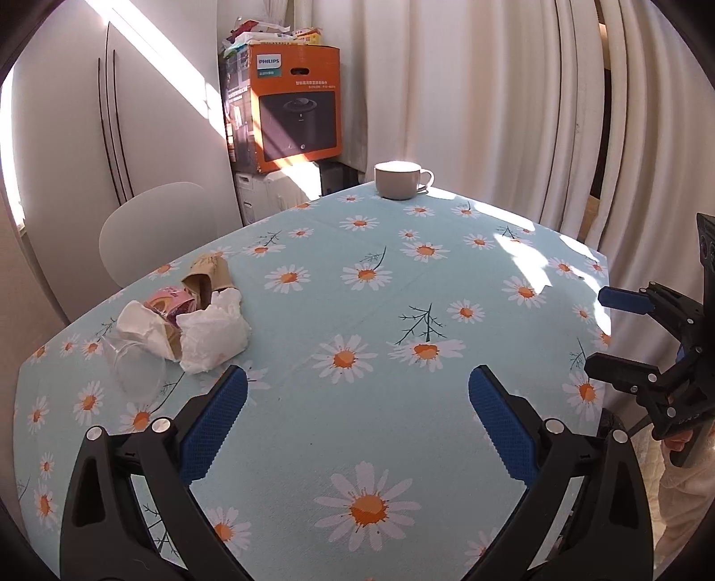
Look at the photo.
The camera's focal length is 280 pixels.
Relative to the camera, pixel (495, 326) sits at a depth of 26.6 centimetres.
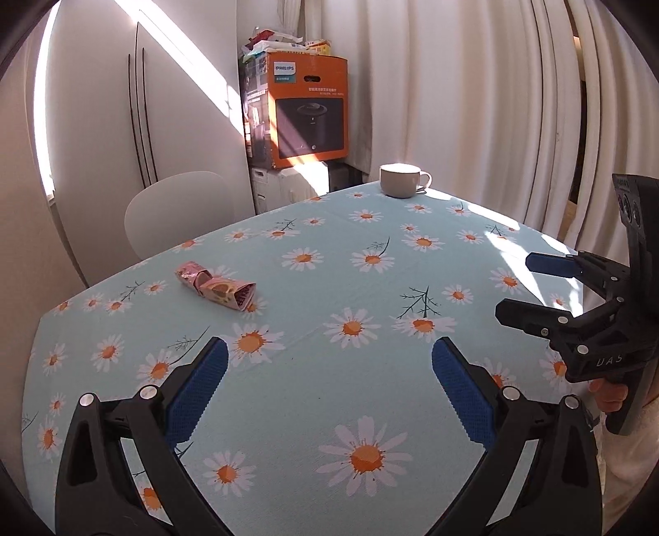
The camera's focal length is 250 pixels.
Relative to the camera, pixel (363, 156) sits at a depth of 123.7 centimetres.
